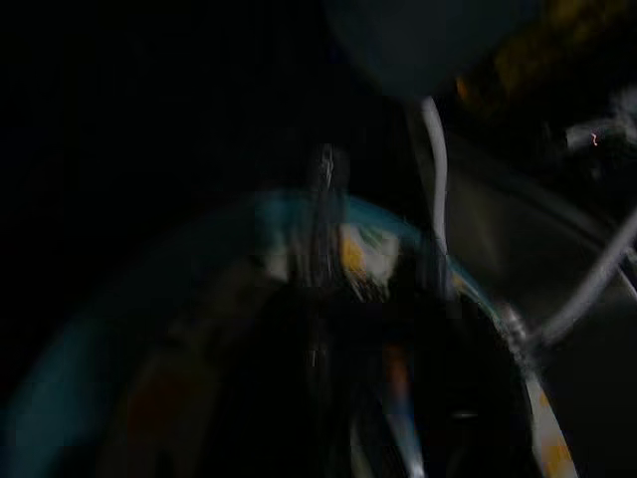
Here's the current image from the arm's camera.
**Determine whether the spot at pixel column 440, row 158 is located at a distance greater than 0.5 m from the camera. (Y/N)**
N

